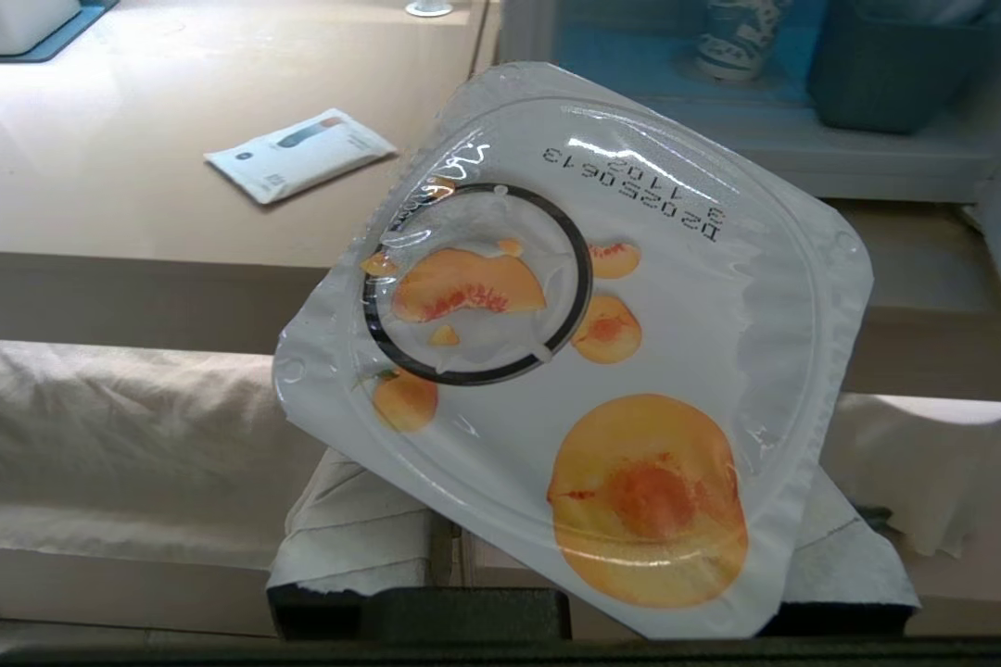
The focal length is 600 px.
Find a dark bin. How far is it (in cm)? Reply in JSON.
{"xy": [893, 66], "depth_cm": 39.2}
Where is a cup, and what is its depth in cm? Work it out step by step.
Position in the image: (736, 40)
Edges: (698, 40), (774, 40)
Apparent span = 774 − 698 = 76 px
Actual span ≈ 5.6 cm
Depth = focal length × actual span / apparent span = 600 × 5.6 / 76 = 44.2 cm
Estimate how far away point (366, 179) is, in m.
0.472
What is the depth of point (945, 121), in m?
0.436
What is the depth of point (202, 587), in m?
0.877
